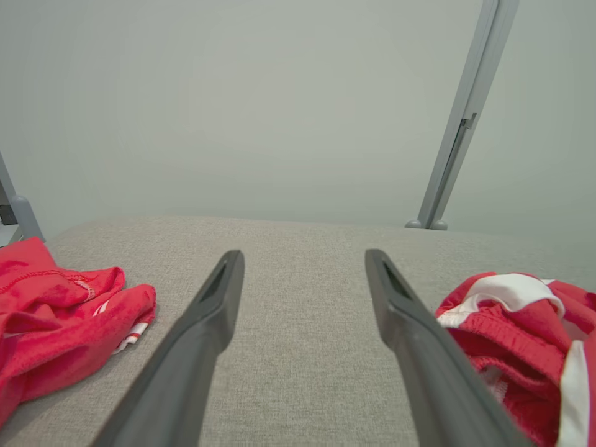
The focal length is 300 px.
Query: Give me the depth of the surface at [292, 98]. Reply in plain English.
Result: It's roughly 62 cm from the lens.
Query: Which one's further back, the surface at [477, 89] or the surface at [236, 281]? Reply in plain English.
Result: The farther one is the surface at [477, 89].
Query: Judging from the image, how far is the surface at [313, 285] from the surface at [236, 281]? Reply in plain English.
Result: Roughly 22 cm in a straight line.
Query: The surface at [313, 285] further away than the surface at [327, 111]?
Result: No
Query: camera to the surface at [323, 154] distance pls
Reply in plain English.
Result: Close to 68 cm.
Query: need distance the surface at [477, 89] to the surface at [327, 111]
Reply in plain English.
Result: About 32 cm, straight-line.
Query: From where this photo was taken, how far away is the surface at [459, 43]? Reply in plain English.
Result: Around 57 cm.
